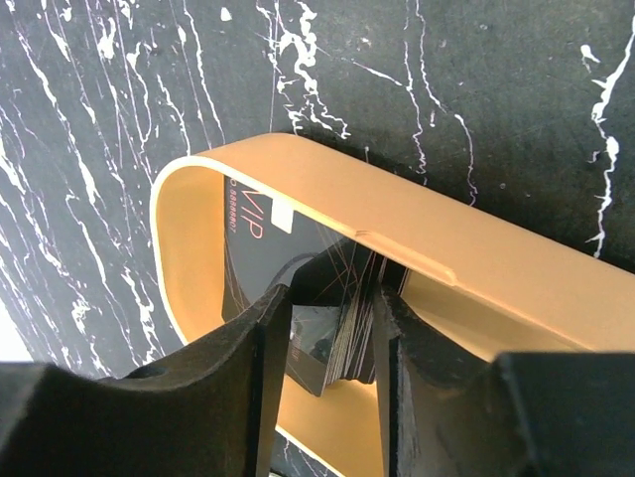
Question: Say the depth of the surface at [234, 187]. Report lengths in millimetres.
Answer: Roughly 151 mm

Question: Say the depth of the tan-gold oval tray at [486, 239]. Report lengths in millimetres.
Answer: Roughly 105 mm

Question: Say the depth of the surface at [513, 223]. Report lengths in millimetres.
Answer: Roughly 120 mm

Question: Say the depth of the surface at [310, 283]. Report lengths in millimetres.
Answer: Roughly 143 mm

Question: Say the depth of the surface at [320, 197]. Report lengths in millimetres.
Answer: Roughly 112 mm

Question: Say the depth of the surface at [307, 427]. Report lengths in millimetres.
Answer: Roughly 164 mm

